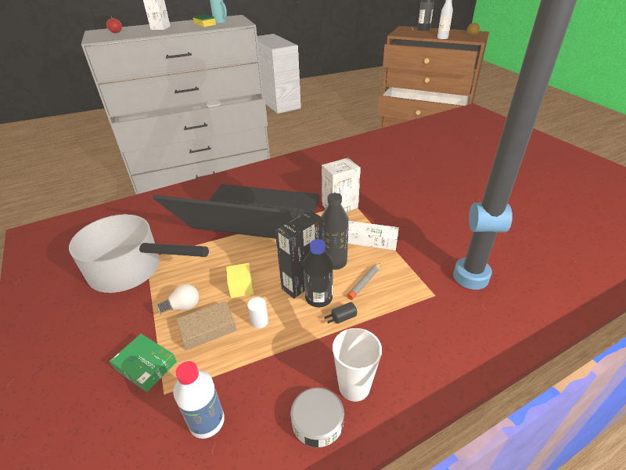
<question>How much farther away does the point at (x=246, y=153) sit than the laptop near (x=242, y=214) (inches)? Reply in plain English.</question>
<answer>My estimate is 59.5 inches.</answer>
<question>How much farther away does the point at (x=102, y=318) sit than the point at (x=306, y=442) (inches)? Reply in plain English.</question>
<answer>My estimate is 8.6 inches.</answer>
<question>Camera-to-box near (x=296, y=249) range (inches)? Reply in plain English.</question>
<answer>Its depth is about 30.9 inches.</answer>
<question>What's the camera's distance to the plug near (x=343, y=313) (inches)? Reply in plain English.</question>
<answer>Maybe 31.1 inches.</answer>
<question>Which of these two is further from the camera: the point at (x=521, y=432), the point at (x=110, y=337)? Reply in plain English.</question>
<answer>The point at (x=110, y=337), it's more distant.</answer>
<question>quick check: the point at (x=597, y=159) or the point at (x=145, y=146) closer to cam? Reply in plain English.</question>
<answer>The point at (x=597, y=159) is the nearer one.</answer>
